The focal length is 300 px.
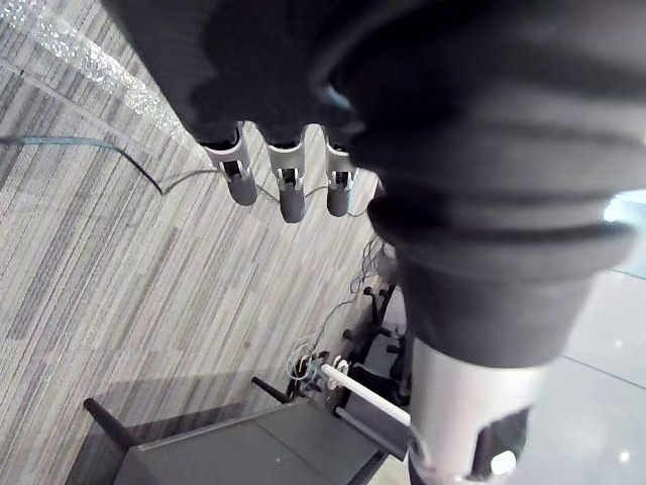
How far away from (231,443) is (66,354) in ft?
1.408

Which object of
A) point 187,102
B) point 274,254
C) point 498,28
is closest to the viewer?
point 498,28

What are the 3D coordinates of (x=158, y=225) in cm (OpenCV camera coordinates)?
(-42.0, -6.7, 74.8)

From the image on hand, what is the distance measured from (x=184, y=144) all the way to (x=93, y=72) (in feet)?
0.686

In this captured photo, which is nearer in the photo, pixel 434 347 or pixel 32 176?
pixel 434 347

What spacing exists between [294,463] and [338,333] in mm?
1187

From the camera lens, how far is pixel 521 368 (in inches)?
2.59

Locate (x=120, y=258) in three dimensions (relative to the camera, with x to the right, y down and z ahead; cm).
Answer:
(-48.0, 1.1, 69.9)

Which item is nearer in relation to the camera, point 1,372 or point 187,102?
point 187,102

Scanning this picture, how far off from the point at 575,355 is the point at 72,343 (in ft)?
8.106

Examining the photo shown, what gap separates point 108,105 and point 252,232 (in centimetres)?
51.3

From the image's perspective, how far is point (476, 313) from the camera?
63 mm

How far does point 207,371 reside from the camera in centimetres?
106.8

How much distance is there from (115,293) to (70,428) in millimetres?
355

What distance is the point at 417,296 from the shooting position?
0.069 metres

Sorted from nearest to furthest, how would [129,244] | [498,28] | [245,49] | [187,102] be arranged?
[498,28], [245,49], [187,102], [129,244]

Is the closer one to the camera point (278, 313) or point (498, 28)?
point (498, 28)

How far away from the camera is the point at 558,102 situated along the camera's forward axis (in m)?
0.044

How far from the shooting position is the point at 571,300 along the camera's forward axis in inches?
2.41

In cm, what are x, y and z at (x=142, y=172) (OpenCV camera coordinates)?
(-41.5, -17.8, 67.6)

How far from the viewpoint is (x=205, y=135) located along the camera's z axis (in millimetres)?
108

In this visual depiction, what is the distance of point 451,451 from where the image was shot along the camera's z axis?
0.078 metres

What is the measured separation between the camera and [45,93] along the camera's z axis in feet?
1.659
